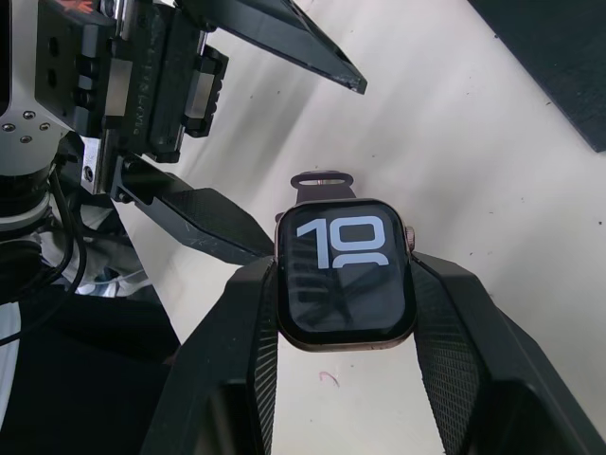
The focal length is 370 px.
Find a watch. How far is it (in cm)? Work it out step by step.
Pixel: (344, 246)
Edges: (277, 262), (410, 258)
Size in the image = sqrt((410 - 277)^2 + (262 - 258)^2) = 133 px
Actual size ≈ 3.3 cm
Distance from the camera = focal length * actual size / size in the image = 370 * 3.3 / 133 = 9.2 cm
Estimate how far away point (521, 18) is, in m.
0.147
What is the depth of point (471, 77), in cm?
15.7
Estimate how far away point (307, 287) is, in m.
0.090
